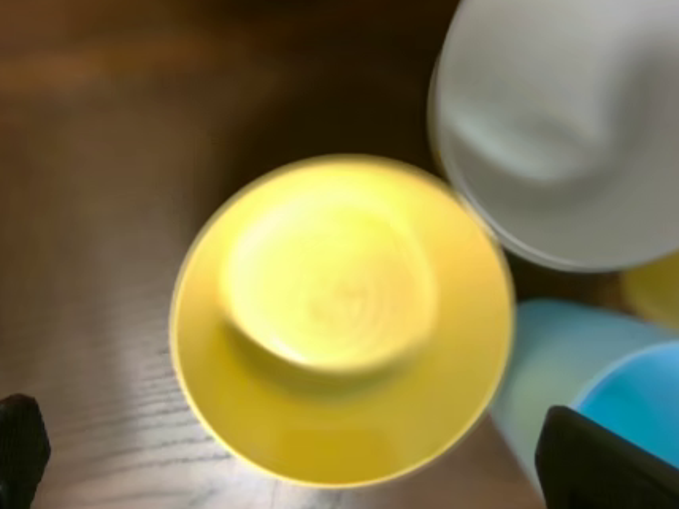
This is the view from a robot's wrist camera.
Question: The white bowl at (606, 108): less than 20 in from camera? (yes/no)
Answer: yes

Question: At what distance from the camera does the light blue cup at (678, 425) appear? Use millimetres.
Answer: It's roughly 216 mm from the lens.

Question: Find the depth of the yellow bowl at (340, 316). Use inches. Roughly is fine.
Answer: The yellow bowl at (340, 316) sits about 9 in away.

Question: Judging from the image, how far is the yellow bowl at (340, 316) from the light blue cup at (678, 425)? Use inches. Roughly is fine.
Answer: About 5 in, straight-line.

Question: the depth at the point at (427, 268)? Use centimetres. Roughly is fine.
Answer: The point at (427, 268) sits about 22 cm away.

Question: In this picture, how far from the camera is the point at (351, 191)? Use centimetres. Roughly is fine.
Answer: Estimated at 20 cm.

